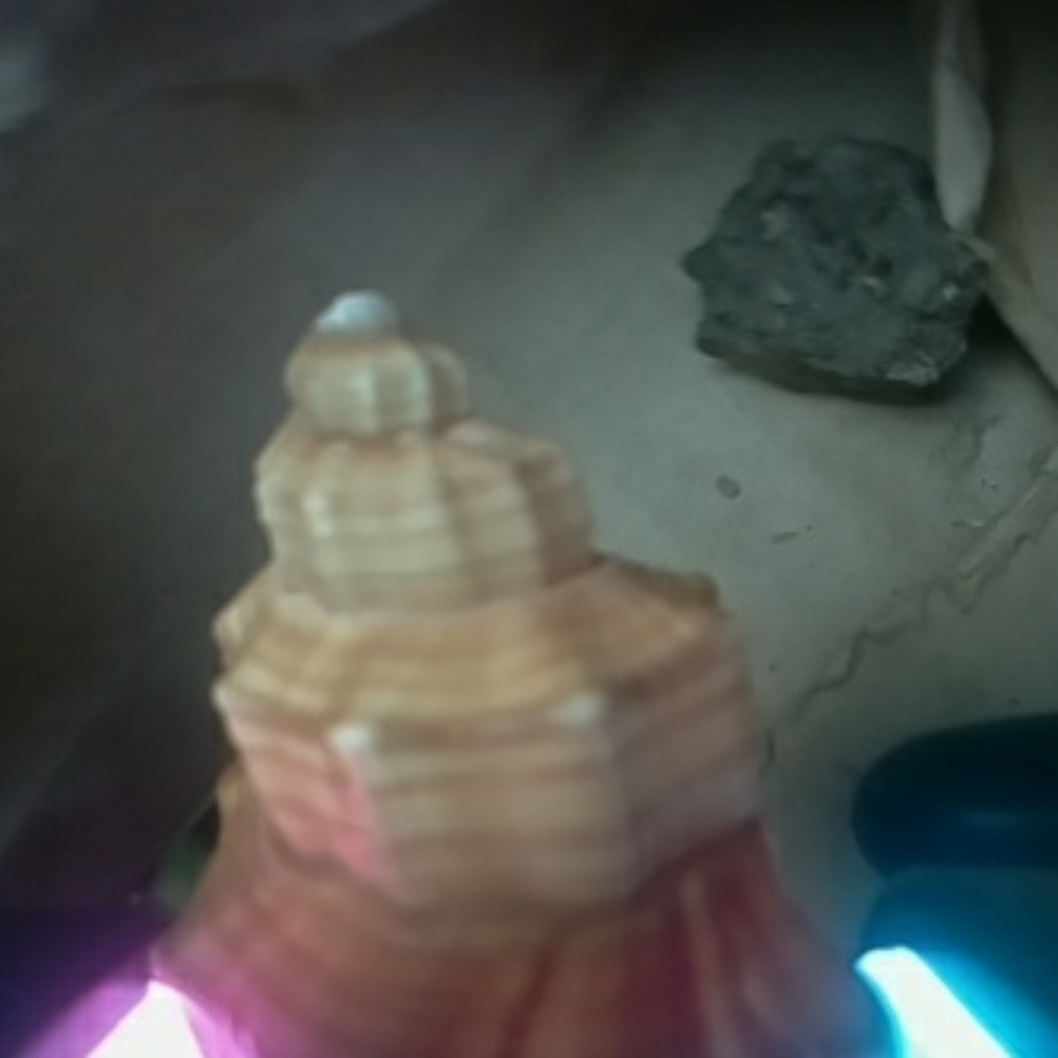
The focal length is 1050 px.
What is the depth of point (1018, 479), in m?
0.142
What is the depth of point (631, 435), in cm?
15.3
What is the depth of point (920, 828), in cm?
13.9
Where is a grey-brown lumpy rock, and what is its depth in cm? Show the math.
Location: (837, 264)
Endpoints: (693, 247), (982, 283)
Apparent size = sqrt((982 - 693)^2 + (283 - 247)^2) = 291 px
True size ≈ 3.4 cm
Depth = focal length * true size / apparent size = 1050 * 3.4 / 291 = 12.3 cm
